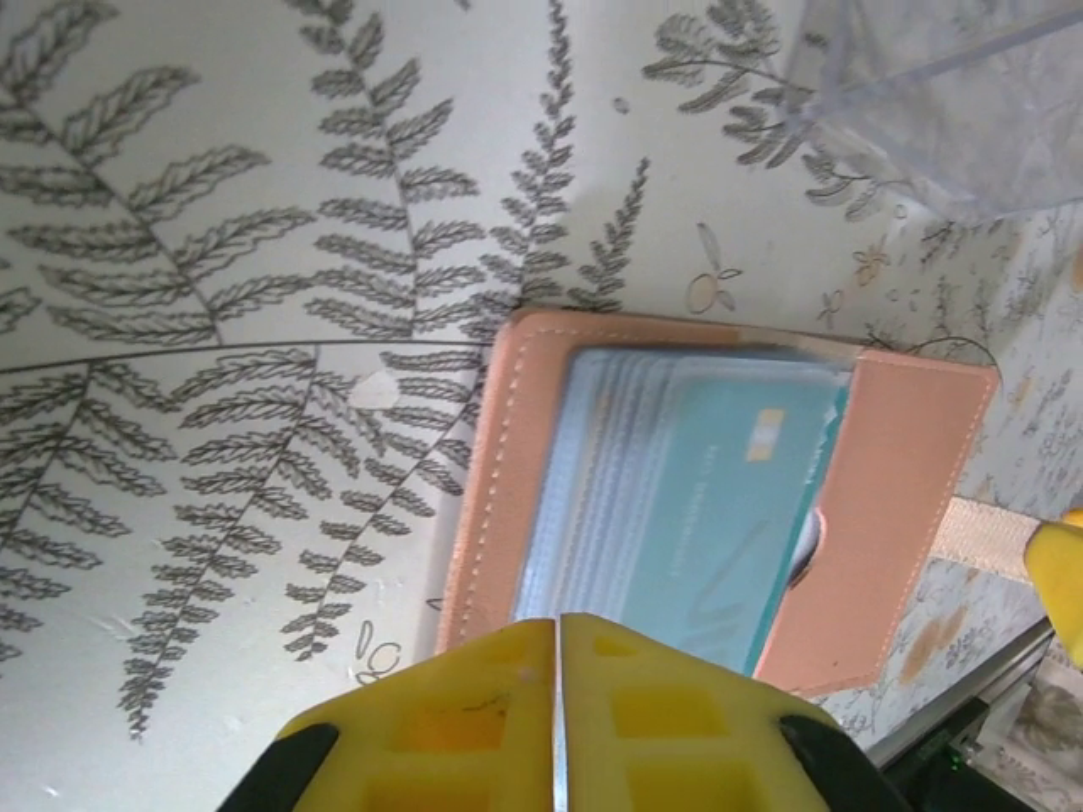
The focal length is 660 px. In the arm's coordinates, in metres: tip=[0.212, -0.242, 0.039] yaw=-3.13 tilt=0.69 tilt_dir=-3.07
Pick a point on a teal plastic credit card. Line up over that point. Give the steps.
Teal plastic credit card: pixel (689, 455)
Where the gripper would land: (476, 576)
Gap right in the image ≈ 0.038 m
Gap up in the image ≈ 0.014 m
Image right, in the arm's axes = (cos(yaw), sin(yaw)) = (cos(-3.13), sin(-3.13)) = (-1.000, -0.012)
Image up, in the arm's axes = (-sin(yaw), cos(yaw)) = (0.012, -1.000)
Move = gap right * image right + gap up * image up = 0.038 * (-1.000, -0.012) + 0.014 * (0.012, -1.000) = (-0.038, -0.014) m
Goal = tip + move = (0.212, -0.242) + (-0.038, -0.014) = (0.174, -0.256) m
Length of the move = sqrt((-0.038)^2 + (-0.014)^2) = 0.040 m
Lined up before moving (within 0.02 m)? 0.040 >= 0.02, so no
